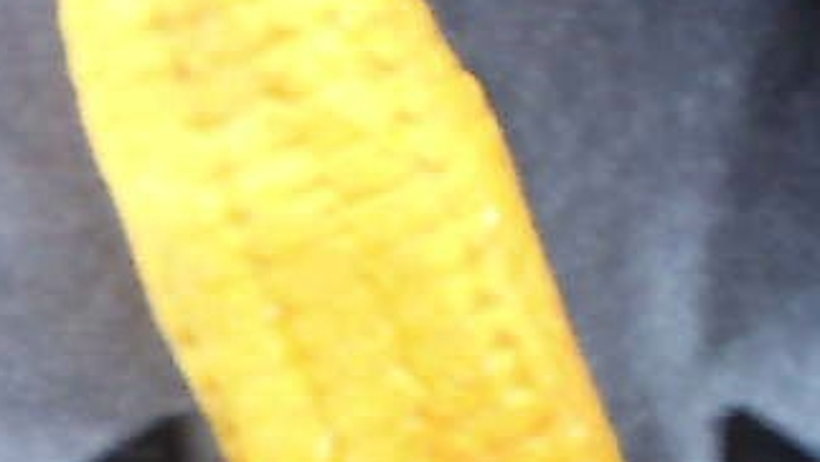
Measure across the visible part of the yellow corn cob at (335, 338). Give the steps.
True span ≈ 3.7 cm
Opposite edges: (196, 392), (544, 258)
Span in pixels = sqrt((544 - 196)^2 + (392 - 258)^2) = 373 px
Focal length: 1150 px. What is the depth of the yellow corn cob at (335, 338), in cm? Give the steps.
Depth = focal length * true span / span in pixels = 1150 * 3.7 / 373 = 11.4 cm
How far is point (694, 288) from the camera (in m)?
0.149
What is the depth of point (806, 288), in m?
0.151
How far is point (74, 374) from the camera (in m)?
0.142
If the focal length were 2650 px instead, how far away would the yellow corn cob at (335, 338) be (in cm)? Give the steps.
Depth = focal length * true span / span in pixels = 2650 * 3.7 / 373 = 26.3 cm
